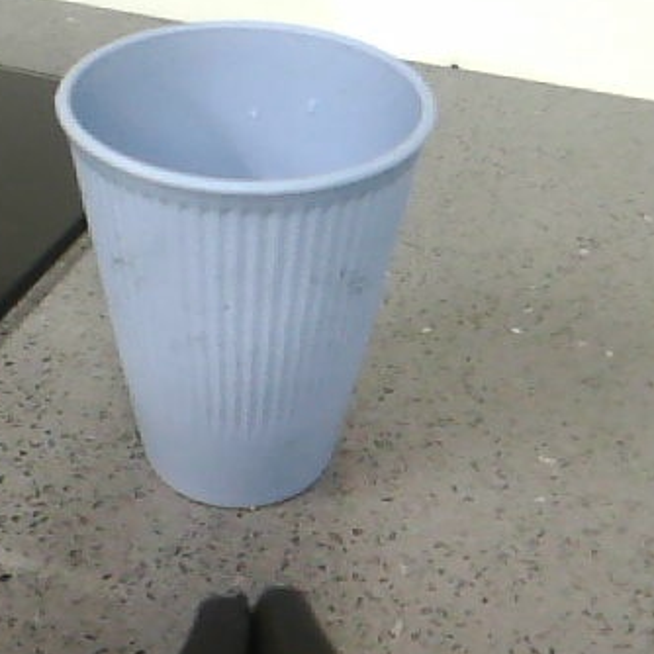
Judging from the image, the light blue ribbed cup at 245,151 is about 113 mm long.
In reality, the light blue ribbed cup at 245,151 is 69 mm wide.
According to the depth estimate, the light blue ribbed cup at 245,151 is 257 mm from the camera.
